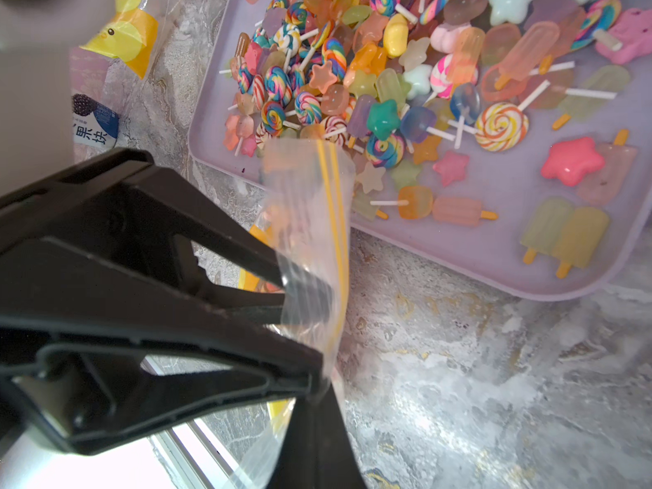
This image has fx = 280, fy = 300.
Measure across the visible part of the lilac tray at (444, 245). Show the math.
Actual span ≈ 8.5 cm
Opposite edges: (529, 130), (597, 287)
Span in pixels = √((597 − 529)² + (287 − 130)²) = 171 px
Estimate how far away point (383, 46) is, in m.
0.195
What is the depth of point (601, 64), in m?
0.145
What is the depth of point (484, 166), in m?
0.172
